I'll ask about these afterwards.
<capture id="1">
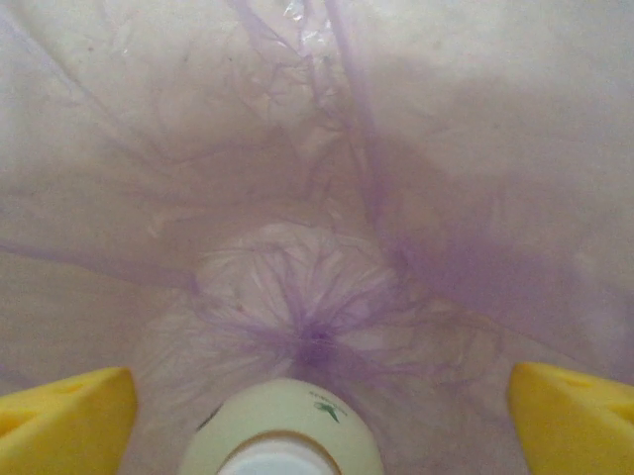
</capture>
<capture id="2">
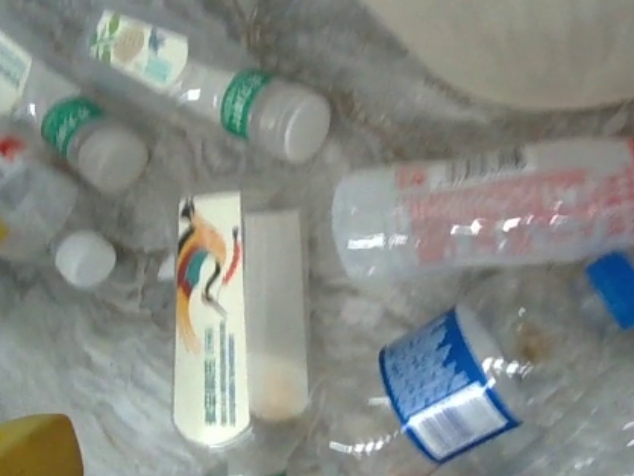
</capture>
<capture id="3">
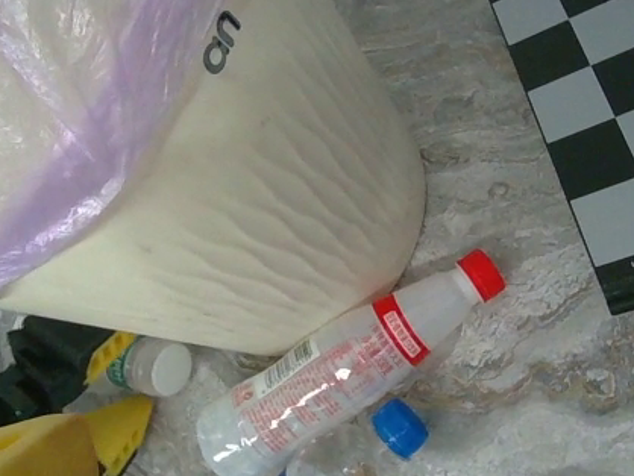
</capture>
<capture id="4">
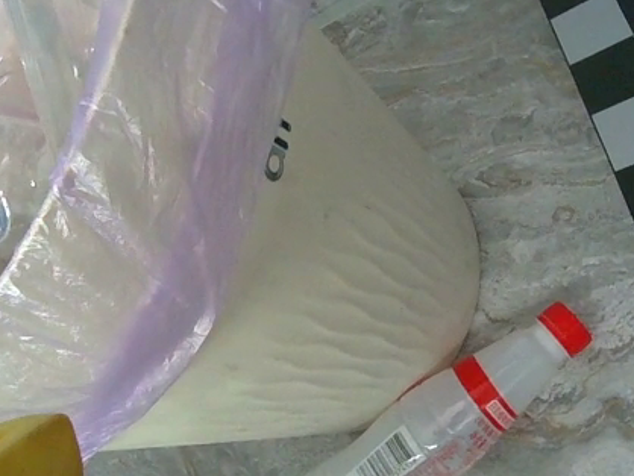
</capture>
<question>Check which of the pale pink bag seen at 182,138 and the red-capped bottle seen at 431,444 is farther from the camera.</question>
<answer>red-capped bottle</answer>
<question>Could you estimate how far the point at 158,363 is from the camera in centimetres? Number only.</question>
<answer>17.7</answer>
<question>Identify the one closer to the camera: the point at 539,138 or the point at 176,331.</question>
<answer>point at 176,331</answer>
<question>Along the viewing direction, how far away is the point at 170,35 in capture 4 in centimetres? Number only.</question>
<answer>15.5</answer>
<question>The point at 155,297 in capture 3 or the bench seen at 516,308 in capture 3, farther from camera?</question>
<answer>bench seen at 516,308 in capture 3</answer>
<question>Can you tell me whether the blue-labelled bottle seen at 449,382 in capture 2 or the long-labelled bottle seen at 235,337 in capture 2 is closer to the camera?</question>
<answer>blue-labelled bottle</answer>
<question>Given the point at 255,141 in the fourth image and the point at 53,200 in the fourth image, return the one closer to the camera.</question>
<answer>point at 53,200 in the fourth image</answer>
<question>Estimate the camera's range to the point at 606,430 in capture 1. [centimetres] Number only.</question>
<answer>6.4</answer>
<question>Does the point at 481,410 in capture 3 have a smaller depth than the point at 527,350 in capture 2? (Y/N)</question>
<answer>N</answer>
